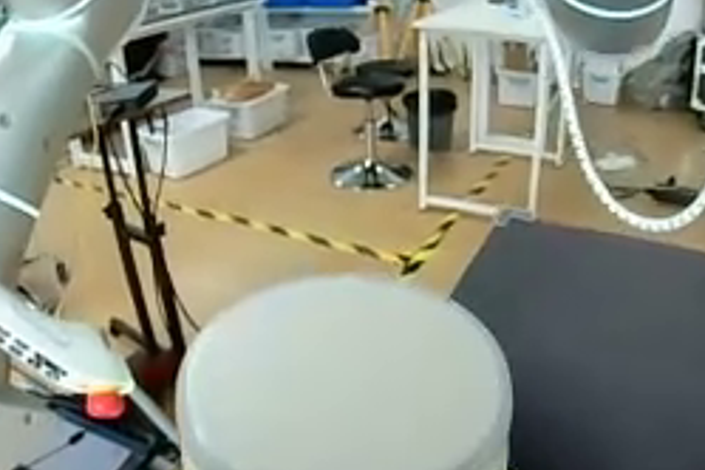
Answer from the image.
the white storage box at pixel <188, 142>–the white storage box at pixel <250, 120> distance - 18.3 in
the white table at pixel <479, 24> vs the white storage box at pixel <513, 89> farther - the white storage box
